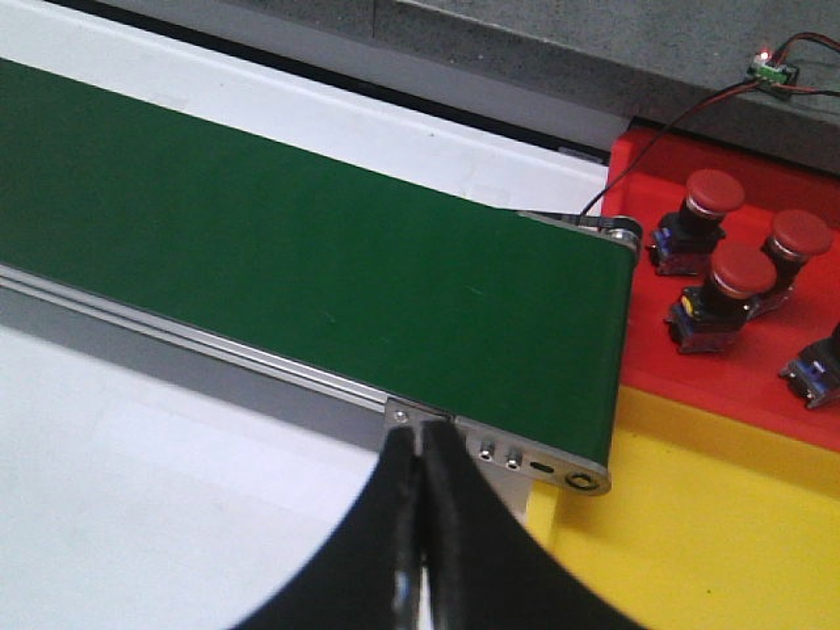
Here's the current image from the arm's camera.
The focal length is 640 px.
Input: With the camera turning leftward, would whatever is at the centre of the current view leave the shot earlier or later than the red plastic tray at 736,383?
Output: Later
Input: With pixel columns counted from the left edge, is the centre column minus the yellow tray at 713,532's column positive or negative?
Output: Negative
